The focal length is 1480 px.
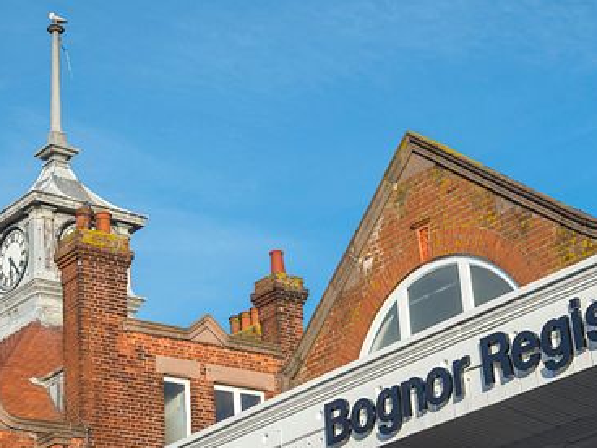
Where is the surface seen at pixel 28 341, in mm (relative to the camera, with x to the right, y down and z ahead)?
(-5826, 2540, 32132)

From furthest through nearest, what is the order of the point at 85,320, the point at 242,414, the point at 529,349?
the point at 85,320
the point at 242,414
the point at 529,349

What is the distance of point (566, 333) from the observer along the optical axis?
9101 mm

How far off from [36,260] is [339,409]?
26.2m

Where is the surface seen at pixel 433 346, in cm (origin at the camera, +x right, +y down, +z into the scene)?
(92, 83, 1005)

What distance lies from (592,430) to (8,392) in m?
20.1

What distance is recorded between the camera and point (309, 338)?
19708 mm

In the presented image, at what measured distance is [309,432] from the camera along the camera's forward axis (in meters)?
10.9

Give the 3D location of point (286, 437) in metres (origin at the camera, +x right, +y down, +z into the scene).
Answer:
(-0.09, 1.60, 11.11)

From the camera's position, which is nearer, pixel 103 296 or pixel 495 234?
pixel 495 234

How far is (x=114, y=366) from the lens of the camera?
2726 centimetres

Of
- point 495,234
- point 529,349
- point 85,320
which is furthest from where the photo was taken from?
point 85,320

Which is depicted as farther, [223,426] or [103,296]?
[103,296]

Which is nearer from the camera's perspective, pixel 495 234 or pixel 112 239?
pixel 495 234

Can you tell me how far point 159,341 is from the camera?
28268 mm

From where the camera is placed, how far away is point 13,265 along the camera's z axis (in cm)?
3708

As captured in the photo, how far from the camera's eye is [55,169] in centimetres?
4071

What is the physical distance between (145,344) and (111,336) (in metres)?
0.87

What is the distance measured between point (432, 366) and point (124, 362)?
1800 centimetres

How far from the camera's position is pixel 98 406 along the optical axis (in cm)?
2659

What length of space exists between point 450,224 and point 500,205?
33.6 inches

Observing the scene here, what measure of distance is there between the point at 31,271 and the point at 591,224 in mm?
21697

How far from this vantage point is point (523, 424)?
395 inches
